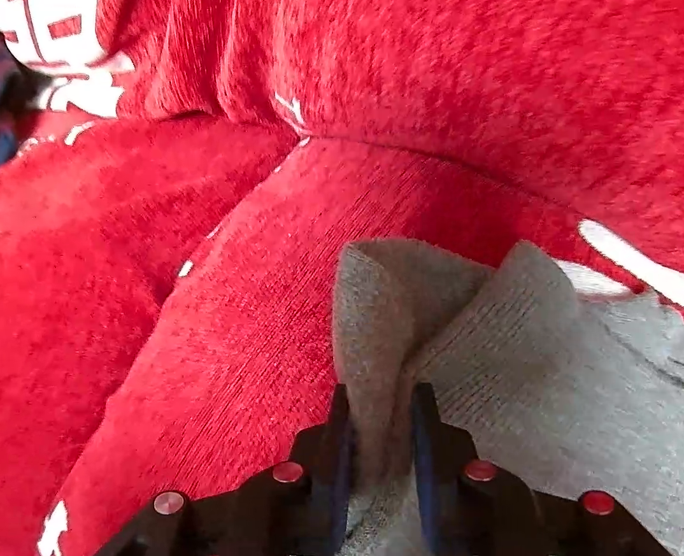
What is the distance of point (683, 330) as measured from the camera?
0.137 m

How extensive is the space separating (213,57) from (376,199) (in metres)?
0.134

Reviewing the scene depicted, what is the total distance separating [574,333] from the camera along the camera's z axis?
0.145 m

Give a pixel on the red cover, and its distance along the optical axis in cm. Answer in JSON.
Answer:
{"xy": [518, 56], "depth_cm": 10.4}

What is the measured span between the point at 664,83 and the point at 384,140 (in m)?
0.147

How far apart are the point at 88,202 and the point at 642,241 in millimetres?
340

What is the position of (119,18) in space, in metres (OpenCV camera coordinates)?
(-0.147, -0.166, 0.180)

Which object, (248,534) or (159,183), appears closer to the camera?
(248,534)

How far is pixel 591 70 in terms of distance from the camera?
0.091 metres

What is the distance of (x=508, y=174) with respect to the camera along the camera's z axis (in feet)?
0.555

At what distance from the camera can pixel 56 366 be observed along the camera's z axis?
203 mm

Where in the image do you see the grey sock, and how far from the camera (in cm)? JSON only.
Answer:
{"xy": [614, 438], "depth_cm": 12.2}

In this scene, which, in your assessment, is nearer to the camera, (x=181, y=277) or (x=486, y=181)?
(x=486, y=181)

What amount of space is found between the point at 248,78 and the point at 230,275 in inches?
4.67

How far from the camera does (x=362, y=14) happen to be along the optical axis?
12.7 centimetres

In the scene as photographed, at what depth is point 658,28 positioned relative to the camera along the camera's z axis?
0.212 feet

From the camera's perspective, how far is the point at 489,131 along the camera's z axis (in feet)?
0.469

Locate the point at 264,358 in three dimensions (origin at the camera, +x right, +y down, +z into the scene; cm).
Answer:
(-3.6, 3.7, 17.6)
